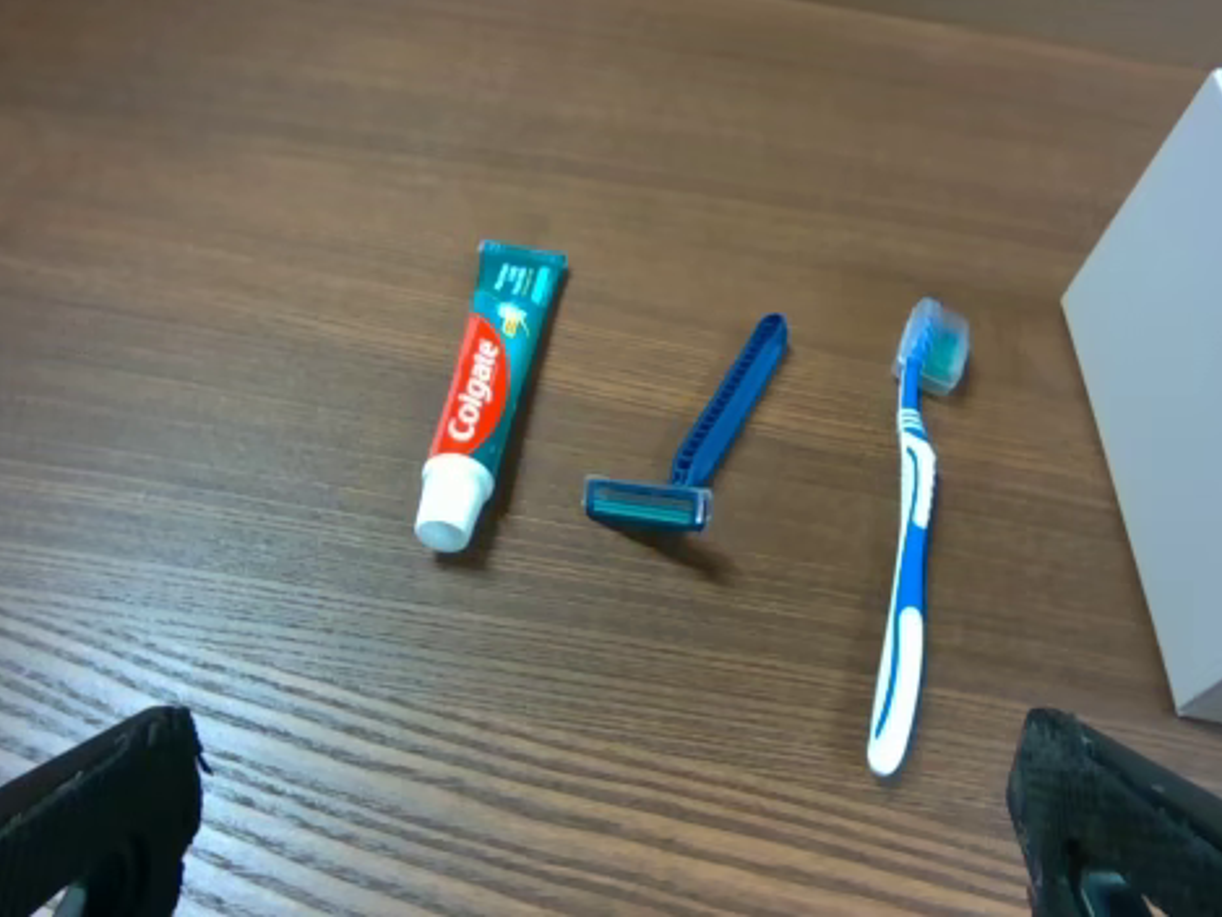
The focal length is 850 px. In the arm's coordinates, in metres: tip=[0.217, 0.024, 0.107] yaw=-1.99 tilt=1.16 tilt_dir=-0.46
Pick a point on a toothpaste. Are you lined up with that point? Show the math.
Toothpaste: at (472, 397)
Going straight down, the gripper lands: below the image
Offset right in the image ≈ -0.035 m
Offset up in the image ≈ 0.150 m
Image right, in the arm's axes = (cos(yaw), sin(yaw)) = (cos(-1.99), sin(-1.99)) = (-0.407, -0.913)
Image up, in the arm's axes = (-sin(yaw), cos(yaw)) = (0.913, -0.407)
Move = offset right * image right + offset up * image up = -0.035 * (-0.407, -0.913) + 0.150 * (0.913, -0.407) = (0.151, -0.029) m
New position = tip + move = (0.217, 0.024) + (0.151, -0.029) = (0.368, -0.005) m
Length of the move = sqrt(0.151^2 + (-0.029)^2) = 0.154 m
Lined up (within 0.02 m)? 0.154 >= 0.02, so no
